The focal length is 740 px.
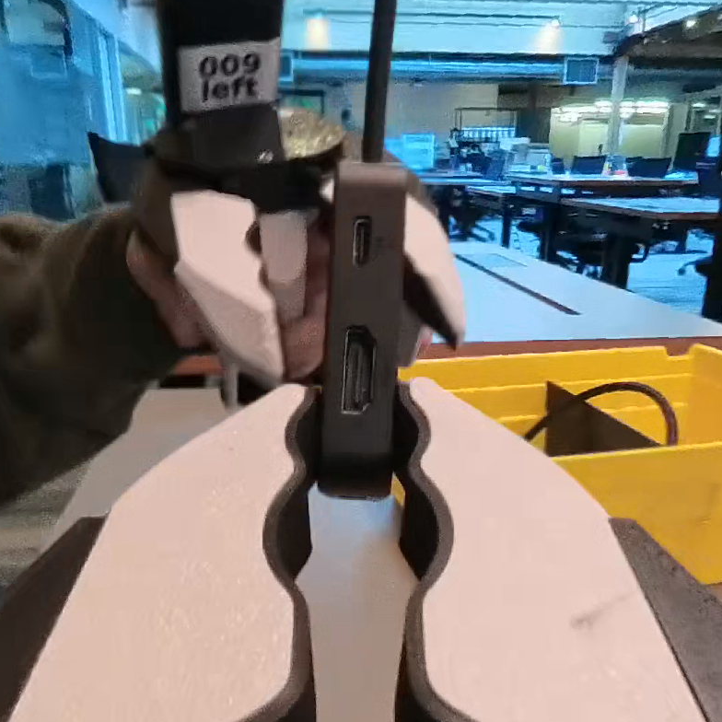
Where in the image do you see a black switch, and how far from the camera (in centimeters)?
[358, 308], 12.6 centimeters

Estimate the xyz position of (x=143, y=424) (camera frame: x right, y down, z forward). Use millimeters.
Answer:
(-216, 67, 730)

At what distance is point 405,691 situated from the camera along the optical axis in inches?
2.86

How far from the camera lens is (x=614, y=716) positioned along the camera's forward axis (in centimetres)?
6.7

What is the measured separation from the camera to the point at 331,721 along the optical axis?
0.33 metres

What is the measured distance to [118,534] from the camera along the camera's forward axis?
0.09 meters

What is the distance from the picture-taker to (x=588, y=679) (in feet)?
0.23

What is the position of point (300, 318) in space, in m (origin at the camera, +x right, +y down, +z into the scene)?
(-0.025, -0.016, 0.310)

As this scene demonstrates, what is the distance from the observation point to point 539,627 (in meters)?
0.08

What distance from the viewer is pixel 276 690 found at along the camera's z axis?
69 mm

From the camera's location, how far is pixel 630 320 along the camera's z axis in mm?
1025

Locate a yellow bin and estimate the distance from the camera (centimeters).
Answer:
(717, 471), 41.4 centimeters
